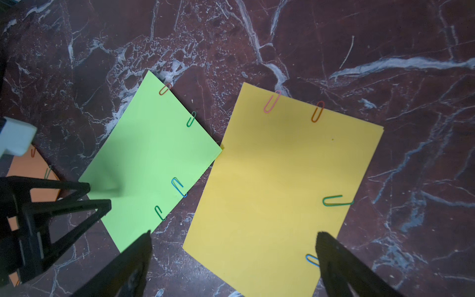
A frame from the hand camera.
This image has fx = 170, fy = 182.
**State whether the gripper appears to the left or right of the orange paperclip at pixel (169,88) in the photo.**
right

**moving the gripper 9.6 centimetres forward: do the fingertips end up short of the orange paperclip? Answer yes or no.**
yes

